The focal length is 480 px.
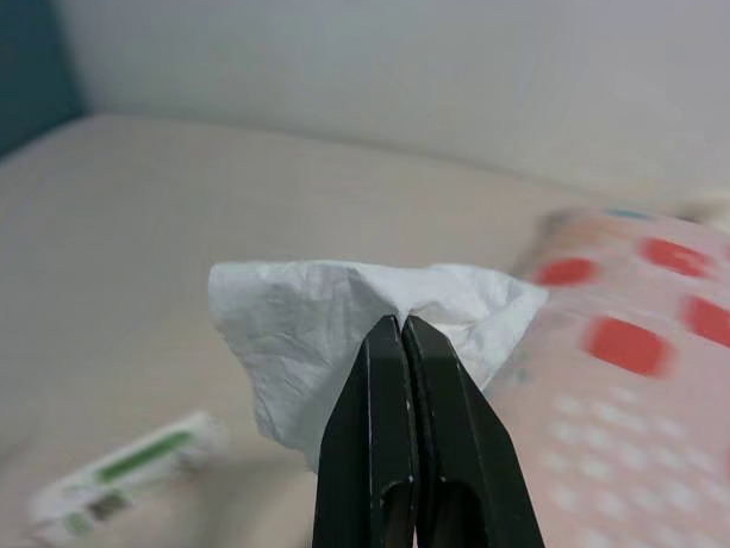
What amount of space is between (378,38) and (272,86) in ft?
0.71

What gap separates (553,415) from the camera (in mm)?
339

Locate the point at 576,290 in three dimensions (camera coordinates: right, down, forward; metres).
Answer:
(0.195, 0.015, 0.448)

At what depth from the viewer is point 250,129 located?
0.92m

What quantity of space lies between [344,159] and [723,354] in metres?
0.63

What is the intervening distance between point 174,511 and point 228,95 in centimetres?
76.0

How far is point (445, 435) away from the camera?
72 mm

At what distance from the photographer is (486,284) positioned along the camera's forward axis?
13.3 centimetres

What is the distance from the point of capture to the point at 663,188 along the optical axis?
86.5 centimetres

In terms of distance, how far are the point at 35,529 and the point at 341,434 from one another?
409 mm

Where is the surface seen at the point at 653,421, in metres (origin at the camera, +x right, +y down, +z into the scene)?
(0.196, 0.100, 0.333)

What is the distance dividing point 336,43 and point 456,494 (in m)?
0.89

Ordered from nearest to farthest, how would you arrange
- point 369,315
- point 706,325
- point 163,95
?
point 369,315
point 706,325
point 163,95

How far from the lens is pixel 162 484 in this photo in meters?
0.41

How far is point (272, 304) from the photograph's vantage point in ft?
0.42

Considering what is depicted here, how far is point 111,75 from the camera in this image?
94.6 cm

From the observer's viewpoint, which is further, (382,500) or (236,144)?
(236,144)

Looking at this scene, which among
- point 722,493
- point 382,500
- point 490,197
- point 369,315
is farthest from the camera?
point 490,197

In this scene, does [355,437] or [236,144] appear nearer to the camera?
[355,437]

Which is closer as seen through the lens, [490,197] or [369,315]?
[369,315]

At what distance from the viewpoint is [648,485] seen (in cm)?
30.1

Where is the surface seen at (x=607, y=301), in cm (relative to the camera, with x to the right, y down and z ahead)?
(21.3, 2.5, 42.7)
